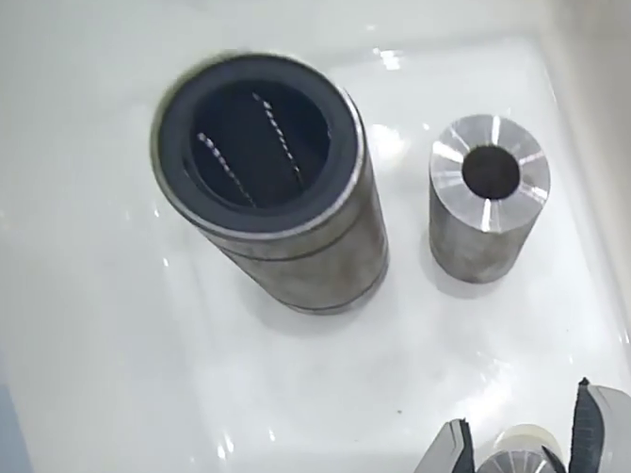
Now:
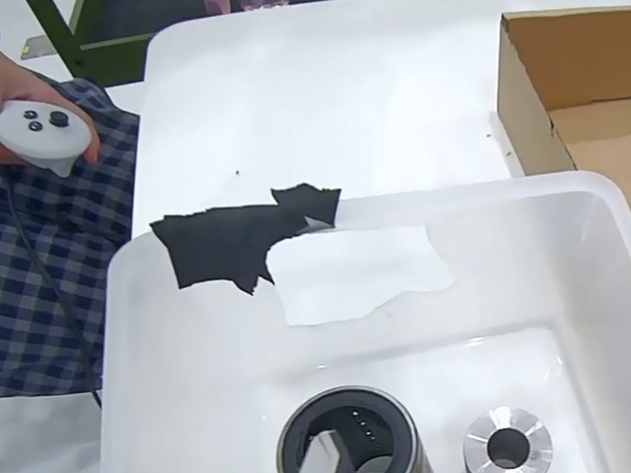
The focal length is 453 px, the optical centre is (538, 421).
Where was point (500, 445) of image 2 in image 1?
[480, 167]
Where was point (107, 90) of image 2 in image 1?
out of view
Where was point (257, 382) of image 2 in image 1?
[126, 102]
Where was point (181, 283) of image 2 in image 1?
out of view
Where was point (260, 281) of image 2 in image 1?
out of view
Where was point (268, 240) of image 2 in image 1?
out of view
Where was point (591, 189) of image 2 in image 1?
out of view
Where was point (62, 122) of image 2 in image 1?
out of view
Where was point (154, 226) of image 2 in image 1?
out of view
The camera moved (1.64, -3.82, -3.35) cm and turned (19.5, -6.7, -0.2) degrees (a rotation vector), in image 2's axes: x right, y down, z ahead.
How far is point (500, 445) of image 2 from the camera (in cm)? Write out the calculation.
In image 1: (480, 167)
Lens distortion: small
Without the rotation = (480, 167) rotated by (-19.5, 6.7, 0.2) degrees = (538, 344)
Disparity in y = 344 - 445 = -101 px
Pixels from centre = 344 - 421 = -77 px
Depth = (focal length · move down - pixels from centre · move ahead) / disparity = (453 · (-3.82) - (-77) · (-3.35)) / (-101) = (-1730.46 - 257.95) / (-101) = -1988.41 / (-101) = 19.7 cm
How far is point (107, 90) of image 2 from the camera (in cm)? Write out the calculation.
In image 1: out of view, so can't triangulate
Depth by eye ≈ 54.4 cm
